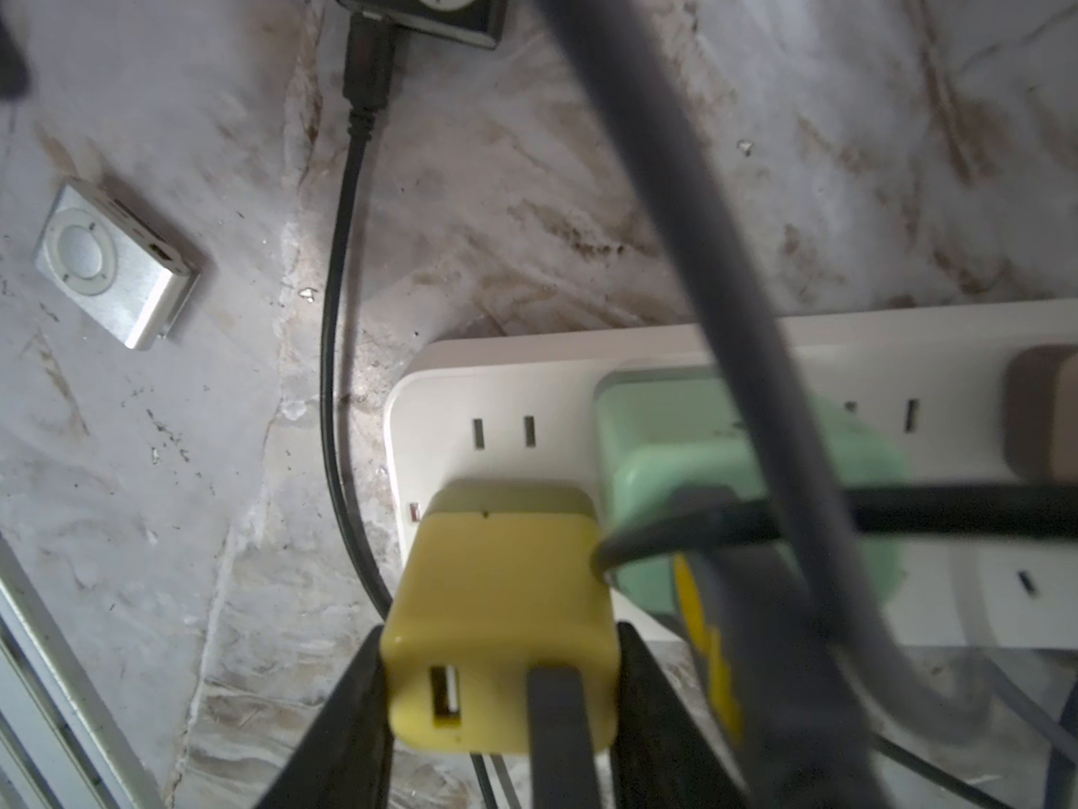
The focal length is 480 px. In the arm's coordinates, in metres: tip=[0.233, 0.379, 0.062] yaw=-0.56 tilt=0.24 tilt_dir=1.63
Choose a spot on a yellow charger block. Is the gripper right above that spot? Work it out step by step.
Yellow charger block: pixel (500, 603)
Spot straight below the gripper: (505, 650)
Gap right in the image ≈ 0.001 m
Gap up in the image ≈ 0.018 m
Image right, in the arm's axes = (cos(yaw), sin(yaw)) = (cos(-0.56), sin(-0.56)) = (0.847, -0.531)
Image up, in the arm's axes = (-sin(yaw), cos(yaw)) = (0.531, 0.847)
Move = gap right * image right + gap up * image up = 0.001 * (0.847, -0.531) + 0.018 * (0.531, 0.847) = (0.010, 0.015) m
Target = tip + move = (0.233, 0.379) + (0.010, 0.015) = (0.243, 0.394) m
Length of the move = sqrt(0.010^2 + 0.015^2) = 0.018 m
Lined up (within 0.02 m)? 0.018 < 0.02, so yes
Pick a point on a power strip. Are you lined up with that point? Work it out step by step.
Power strip: pixel (491, 403)
Spot straight below the gripper: (505, 650)
Gap right in the image ≈ -0.007 m
Gap up in the image ≈ 0.038 m
Image right, in the arm's axes = (cos(yaw), sin(yaw)) = (cos(-0.56), sin(-0.56)) = (0.847, -0.531)
Image up, in the arm's axes = (-sin(yaw), cos(yaw)) = (0.531, 0.847)
Move = gap right * image right + gap up * image up = -0.007 * (0.847, -0.531) + 0.038 * (0.531, 0.847) = (0.014, 0.036) m
Target = tip + move = (0.233, 0.379) + (0.014, 0.036) = (0.247, 0.415) m
Length of the move = sqrt(0.014^2 + 0.036^2) = 0.039 m
Lined up (within 0.02 m)? 0.039 >= 0.02, so no
